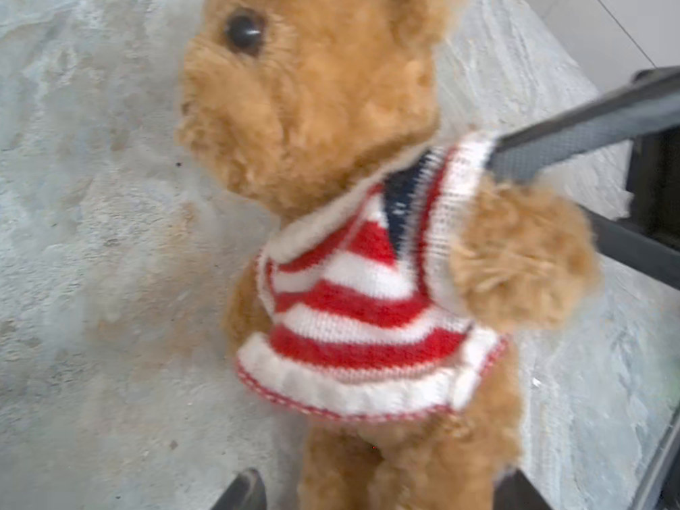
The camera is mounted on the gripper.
Q1. What 3D move in camera directions (left/right, up/down, forward/back) takes the teddy bear at pixel 420,257 to the position of the sleeve at pixel 451,192? Use centimetres.
A1. Right 0.9 cm; up 1.8 cm; back 0.1 cm

Q2. If the robot picked up the striped sweater at pixel 375,350, which way would it have to carry it in the image to reach the teddy bear at pixel 420,257, down or up?
A2. Up

